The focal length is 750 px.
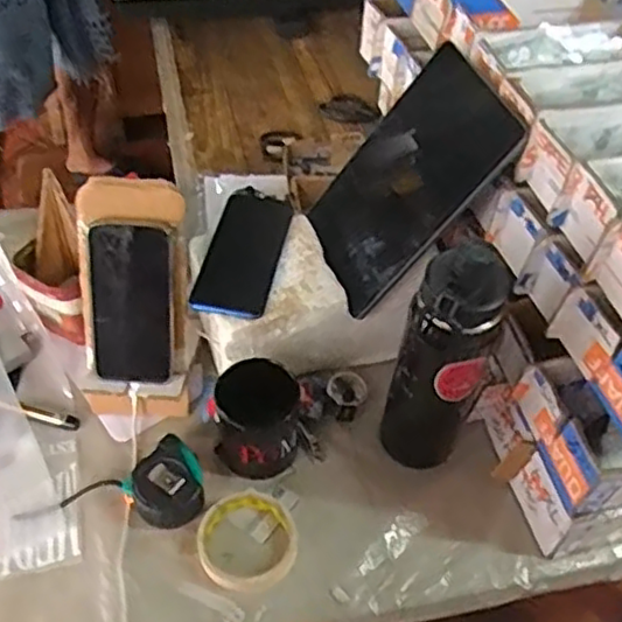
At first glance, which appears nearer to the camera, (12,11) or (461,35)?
(461,35)

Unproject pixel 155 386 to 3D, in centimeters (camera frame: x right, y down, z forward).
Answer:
(-16.4, 8.0, 79.3)

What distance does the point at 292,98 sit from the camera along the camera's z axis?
4.119 ft

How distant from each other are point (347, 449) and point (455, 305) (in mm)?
265

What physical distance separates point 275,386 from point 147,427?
0.565 feet

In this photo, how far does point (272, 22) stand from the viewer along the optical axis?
56.09 inches

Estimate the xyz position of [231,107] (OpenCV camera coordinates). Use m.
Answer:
(-0.135, -0.344, 1.265)

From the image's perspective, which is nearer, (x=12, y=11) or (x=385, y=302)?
(x=385, y=302)

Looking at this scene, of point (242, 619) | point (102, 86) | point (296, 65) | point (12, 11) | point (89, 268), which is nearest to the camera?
point (242, 619)

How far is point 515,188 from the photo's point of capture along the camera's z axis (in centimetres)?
72.0

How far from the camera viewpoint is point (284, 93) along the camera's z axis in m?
1.259

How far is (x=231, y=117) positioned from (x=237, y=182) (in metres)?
0.224

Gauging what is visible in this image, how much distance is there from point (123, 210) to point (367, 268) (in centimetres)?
26.2

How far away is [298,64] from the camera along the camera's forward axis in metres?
1.368

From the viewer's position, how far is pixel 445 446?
0.798 metres

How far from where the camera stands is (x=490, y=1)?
31.34 inches

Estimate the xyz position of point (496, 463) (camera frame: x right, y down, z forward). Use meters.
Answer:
(0.196, 0.161, 0.792)

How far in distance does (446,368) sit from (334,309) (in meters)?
0.175

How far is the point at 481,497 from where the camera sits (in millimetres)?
773

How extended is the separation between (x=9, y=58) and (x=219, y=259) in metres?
1.247

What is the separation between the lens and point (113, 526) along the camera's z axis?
73.9 centimetres

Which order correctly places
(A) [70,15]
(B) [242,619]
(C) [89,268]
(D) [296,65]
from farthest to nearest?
1. (A) [70,15]
2. (D) [296,65]
3. (C) [89,268]
4. (B) [242,619]

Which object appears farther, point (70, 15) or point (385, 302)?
point (70, 15)
